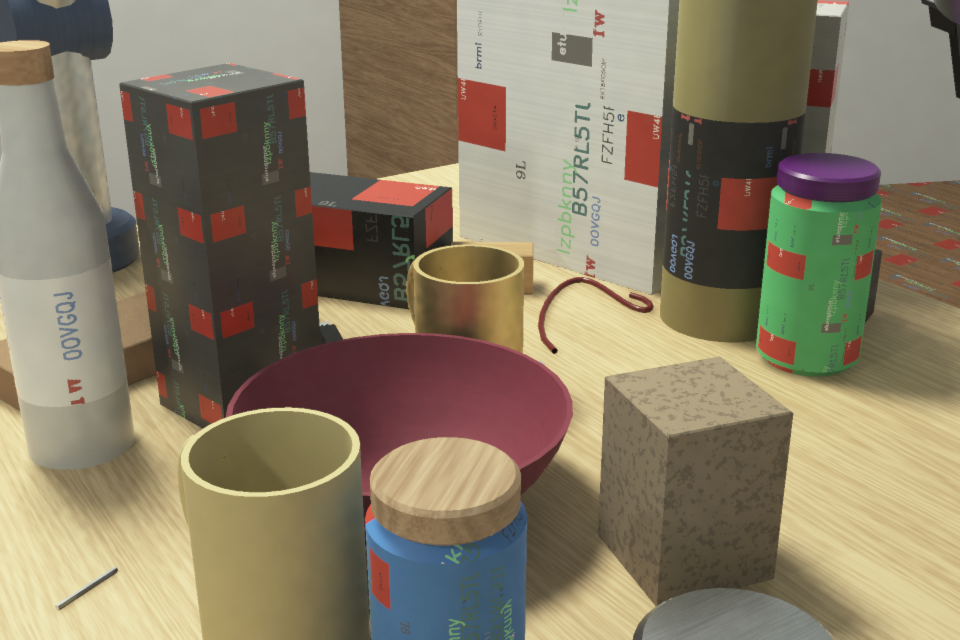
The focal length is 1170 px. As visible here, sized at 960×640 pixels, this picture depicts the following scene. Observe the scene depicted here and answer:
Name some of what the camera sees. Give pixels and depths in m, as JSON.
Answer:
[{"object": "mug", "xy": [277, 537], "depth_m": 0.453}]

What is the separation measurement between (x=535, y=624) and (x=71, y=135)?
57.1 centimetres

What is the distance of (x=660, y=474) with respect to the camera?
0.520 m

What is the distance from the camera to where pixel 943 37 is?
3.473 m

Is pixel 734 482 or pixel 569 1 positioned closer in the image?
pixel 734 482

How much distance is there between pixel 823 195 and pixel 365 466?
32.1 centimetres

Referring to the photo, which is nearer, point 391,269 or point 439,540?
point 439,540

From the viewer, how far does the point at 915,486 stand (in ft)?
2.101

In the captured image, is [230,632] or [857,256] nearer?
[230,632]

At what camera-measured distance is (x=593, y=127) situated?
34.63 inches

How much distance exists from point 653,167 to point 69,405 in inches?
17.29

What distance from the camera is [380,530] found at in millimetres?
442

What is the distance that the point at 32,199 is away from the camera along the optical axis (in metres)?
0.603

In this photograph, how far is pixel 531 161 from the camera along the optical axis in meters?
0.932

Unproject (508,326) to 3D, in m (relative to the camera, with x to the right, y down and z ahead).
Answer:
(0.017, 0.004, 0.704)

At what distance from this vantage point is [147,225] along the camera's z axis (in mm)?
674

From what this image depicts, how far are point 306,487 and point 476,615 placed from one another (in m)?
0.081

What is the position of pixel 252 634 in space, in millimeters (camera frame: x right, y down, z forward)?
(-92, 127, 471)
